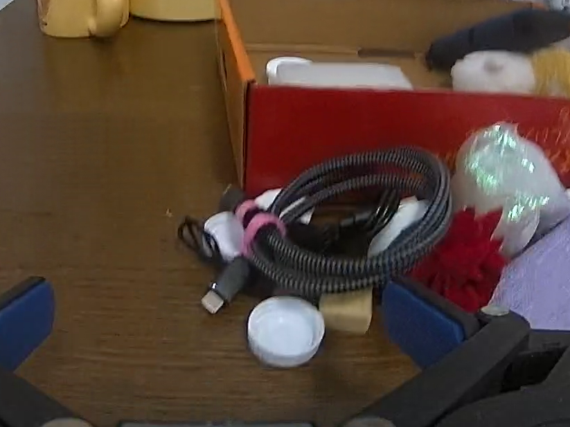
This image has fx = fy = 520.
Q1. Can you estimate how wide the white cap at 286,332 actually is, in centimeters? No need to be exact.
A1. Around 3 cm, I'd say.

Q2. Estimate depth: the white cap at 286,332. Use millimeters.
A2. The white cap at 286,332 sits about 192 mm away.

